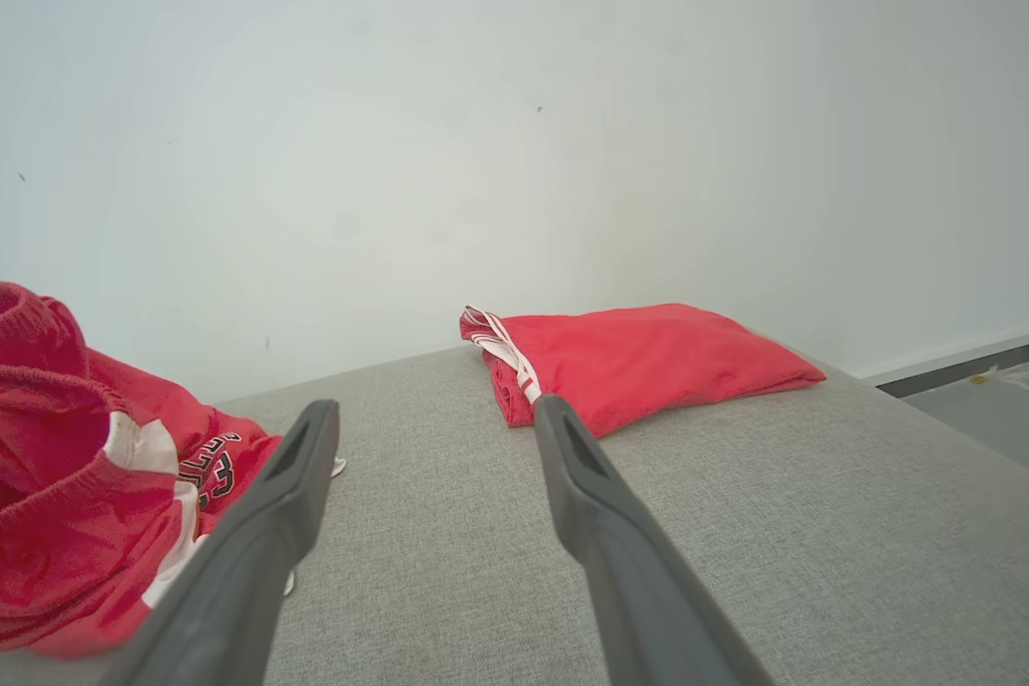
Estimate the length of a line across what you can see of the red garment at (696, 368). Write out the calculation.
True span ≈ 22.1 cm
Endpoints: (491, 372), (814, 367)
Apparent span = √((814 - 491)² + (372 - 367)²) = 323 px
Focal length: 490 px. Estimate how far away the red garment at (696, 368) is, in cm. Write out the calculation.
Depth = focal length × true span / apparent span = 490 × 22.1 / 323 = 33.5 cm
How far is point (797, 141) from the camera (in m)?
0.598
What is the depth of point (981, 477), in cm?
23.8
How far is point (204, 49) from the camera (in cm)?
48.7
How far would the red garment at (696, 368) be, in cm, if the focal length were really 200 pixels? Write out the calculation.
Depth = focal length × true span / apparent span = 200 × 22.1 / 323 = 13.7 cm
